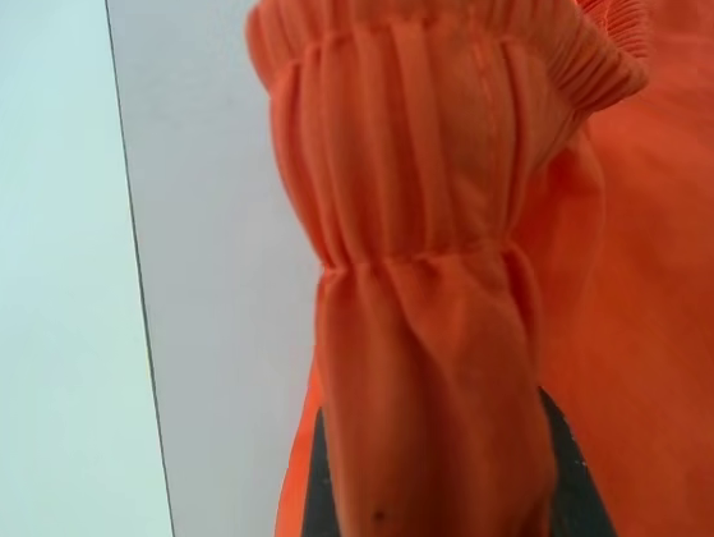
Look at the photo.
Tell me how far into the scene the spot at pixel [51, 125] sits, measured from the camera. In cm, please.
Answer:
35.6 cm
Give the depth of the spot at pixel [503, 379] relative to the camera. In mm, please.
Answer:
72 mm
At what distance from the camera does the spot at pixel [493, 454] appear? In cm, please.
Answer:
7.0 cm
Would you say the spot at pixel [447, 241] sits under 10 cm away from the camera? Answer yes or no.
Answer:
Yes
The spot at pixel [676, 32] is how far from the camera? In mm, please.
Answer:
185 mm
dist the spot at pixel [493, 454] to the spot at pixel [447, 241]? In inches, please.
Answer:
1.2 in
